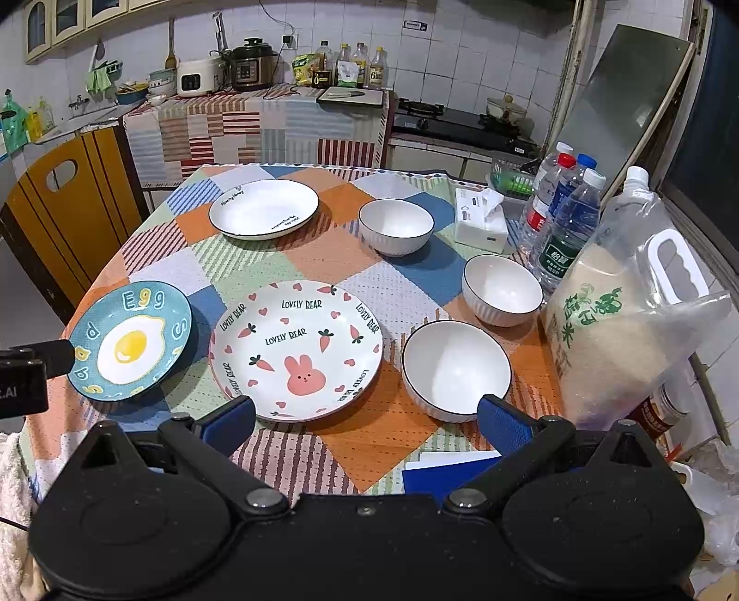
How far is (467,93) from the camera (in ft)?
4.96

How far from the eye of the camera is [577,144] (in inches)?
38.27

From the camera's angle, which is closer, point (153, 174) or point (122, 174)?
point (122, 174)

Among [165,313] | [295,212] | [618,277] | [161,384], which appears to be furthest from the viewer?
[295,212]

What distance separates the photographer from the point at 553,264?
45.9 cm

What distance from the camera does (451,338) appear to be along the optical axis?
0.40 meters

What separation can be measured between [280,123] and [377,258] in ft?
3.82

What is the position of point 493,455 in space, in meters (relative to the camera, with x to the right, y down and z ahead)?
(0.139, 0.147, 0.340)

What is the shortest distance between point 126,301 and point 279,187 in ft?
1.23

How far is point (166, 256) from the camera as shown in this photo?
0.52m

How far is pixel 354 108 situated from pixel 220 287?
45.94 inches

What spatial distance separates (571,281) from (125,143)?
97.6 cm

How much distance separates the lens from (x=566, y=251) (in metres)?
0.43

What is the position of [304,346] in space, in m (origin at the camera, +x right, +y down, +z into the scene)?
(-0.076, 0.030, 0.417)

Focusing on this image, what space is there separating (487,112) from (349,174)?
3.931ft

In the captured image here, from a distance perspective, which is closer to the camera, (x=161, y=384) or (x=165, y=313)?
(x=161, y=384)

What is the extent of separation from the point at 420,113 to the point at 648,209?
143.8cm

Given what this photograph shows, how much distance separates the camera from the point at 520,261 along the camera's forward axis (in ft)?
1.94

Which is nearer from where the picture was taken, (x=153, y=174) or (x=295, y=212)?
(x=295, y=212)

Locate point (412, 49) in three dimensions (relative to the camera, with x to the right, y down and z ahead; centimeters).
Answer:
(24.0, -139.9, 136.1)

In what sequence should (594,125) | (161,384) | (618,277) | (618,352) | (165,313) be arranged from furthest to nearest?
(594,125) > (165,313) > (161,384) > (618,277) > (618,352)

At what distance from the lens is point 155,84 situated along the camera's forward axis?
1.31 metres

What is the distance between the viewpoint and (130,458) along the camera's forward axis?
6.2 centimetres
